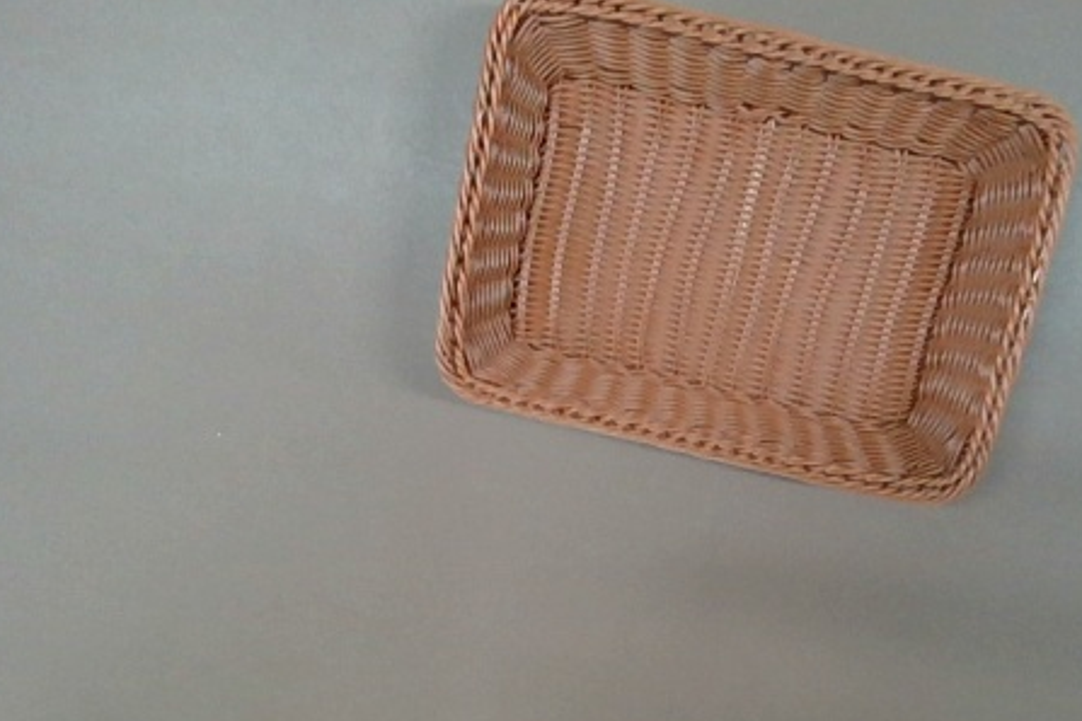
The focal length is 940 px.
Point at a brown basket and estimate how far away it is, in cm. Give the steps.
Location: (751, 245)
Edges: (466, 178), (1031, 312)
Span in the image = √((1031 − 466)² + (312 − 178)²) = 581 px
Physical span ≈ 34.1 cm
Depth = focal length × physical span / span in the image = 940 × 34.1 / 581 = 55.2 cm
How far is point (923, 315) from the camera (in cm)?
61.4
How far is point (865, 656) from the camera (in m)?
0.669
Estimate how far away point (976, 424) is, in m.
0.567
